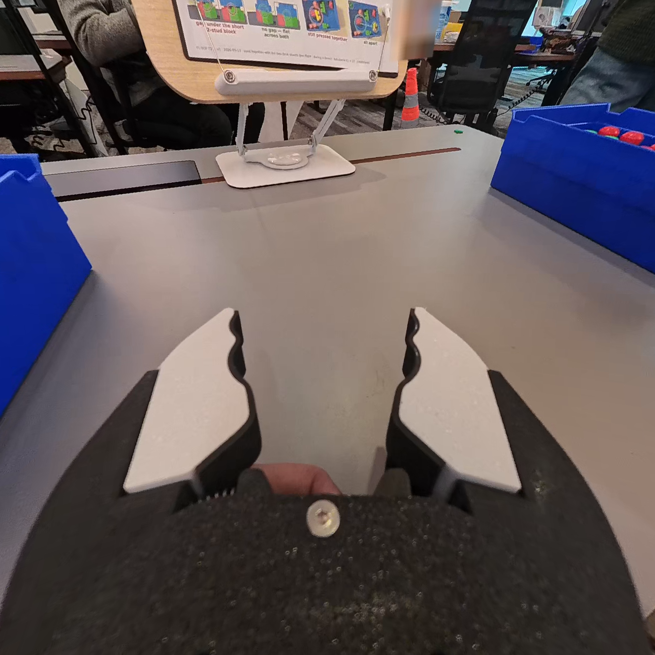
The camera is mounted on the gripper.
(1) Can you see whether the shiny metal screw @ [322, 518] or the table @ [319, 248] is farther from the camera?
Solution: the table
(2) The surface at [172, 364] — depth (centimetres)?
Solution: 8.9 cm
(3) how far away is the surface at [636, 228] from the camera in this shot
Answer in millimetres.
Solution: 312 mm
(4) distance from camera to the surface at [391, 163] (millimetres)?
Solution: 526 mm
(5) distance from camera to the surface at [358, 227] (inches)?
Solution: 14.3 in
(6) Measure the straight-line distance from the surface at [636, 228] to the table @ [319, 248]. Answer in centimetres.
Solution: 36.1 cm
